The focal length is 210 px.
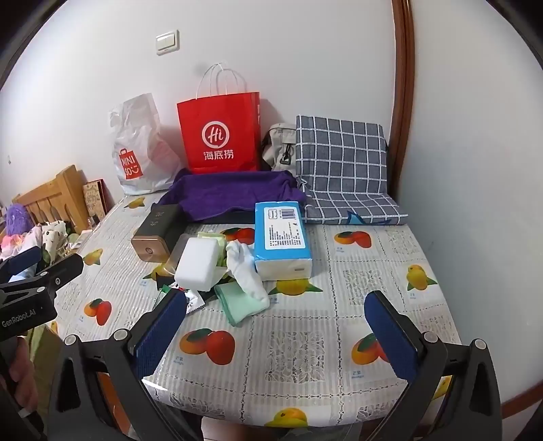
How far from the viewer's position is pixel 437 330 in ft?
0.797

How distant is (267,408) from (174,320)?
0.678 ft

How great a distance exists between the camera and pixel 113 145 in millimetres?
470

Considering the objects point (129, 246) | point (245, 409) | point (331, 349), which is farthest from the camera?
point (129, 246)

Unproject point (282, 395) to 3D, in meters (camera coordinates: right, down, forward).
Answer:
(0.008, 0.207, 0.203)

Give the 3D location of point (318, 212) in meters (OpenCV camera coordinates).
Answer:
(0.096, -0.041, 0.460)

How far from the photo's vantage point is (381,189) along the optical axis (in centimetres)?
54.6

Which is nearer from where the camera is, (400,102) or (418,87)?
(418,87)

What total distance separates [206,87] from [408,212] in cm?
82.3

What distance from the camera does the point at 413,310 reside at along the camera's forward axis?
0.923ft

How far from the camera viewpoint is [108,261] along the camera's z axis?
1.227 ft

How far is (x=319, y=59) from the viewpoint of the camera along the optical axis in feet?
1.628

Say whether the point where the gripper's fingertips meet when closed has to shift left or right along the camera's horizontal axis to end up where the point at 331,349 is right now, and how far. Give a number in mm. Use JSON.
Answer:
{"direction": "right", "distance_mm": 76}

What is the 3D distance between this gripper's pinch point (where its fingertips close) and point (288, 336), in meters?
0.182

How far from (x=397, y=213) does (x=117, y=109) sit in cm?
80.8

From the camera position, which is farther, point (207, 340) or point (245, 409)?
point (207, 340)

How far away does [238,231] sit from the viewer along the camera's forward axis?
1.477 feet

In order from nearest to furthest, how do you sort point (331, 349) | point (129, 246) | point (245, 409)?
point (245, 409) → point (331, 349) → point (129, 246)

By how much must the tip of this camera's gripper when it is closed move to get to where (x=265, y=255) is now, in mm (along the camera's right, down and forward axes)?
(-17, 1, 190)

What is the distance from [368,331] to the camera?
26.5 cm

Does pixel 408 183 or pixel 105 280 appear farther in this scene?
pixel 408 183

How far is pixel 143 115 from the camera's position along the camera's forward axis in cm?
43.6

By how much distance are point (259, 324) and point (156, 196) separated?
52.5 centimetres

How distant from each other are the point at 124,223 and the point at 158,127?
1.003 feet

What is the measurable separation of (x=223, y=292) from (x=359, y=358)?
224 mm

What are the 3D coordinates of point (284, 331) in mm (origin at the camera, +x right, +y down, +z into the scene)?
(12, 145, 277)

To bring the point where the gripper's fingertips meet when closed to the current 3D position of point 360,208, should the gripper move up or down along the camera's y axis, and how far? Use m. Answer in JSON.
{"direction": "up", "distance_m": 0.090}
